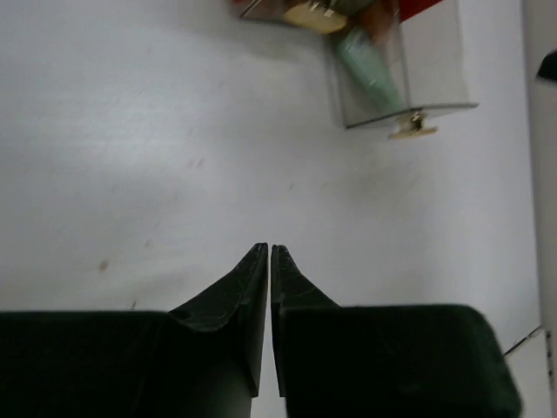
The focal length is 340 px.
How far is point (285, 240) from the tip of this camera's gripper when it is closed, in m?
0.091

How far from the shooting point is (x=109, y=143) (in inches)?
6.95

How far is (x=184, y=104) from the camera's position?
7.85 inches

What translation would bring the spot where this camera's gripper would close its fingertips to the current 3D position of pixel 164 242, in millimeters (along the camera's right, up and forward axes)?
(-60, 0, 43)

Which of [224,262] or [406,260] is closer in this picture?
[224,262]

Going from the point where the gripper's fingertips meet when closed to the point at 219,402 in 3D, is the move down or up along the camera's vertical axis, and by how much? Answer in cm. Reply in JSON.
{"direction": "down", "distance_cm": 2.0}

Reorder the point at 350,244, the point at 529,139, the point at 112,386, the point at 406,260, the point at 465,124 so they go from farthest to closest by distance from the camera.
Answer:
the point at 529,139, the point at 465,124, the point at 406,260, the point at 350,244, the point at 112,386

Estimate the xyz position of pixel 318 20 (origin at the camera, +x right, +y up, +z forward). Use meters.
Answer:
(0.024, 0.122, 0.214)

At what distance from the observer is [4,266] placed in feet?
0.499

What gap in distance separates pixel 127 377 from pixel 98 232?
164 millimetres

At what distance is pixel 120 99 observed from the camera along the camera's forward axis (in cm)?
18.0

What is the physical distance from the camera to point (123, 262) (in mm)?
180

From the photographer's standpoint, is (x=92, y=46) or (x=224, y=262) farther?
(x=224, y=262)

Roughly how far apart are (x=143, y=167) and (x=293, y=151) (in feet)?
0.344

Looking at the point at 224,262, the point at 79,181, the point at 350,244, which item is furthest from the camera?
the point at 350,244

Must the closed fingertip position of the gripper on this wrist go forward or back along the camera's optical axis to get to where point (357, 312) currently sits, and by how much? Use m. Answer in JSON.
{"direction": "back", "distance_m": 0.115}

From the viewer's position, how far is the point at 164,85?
0.632 feet

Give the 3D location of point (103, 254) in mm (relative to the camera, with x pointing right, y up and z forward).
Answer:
(-92, -21, 175)

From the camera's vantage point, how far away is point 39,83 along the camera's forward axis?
16.0 centimetres

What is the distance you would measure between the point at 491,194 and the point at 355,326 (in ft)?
1.504

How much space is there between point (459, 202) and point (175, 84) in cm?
31.9

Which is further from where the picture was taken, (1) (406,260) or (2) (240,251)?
(1) (406,260)

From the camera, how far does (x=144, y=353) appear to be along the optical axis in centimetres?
3.2

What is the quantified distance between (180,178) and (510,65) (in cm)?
47.9

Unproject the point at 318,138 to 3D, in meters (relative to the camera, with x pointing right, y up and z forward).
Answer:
(0.029, 0.057, 0.258)

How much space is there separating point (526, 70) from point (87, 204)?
1.894 ft

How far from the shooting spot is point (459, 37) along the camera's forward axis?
37.8cm
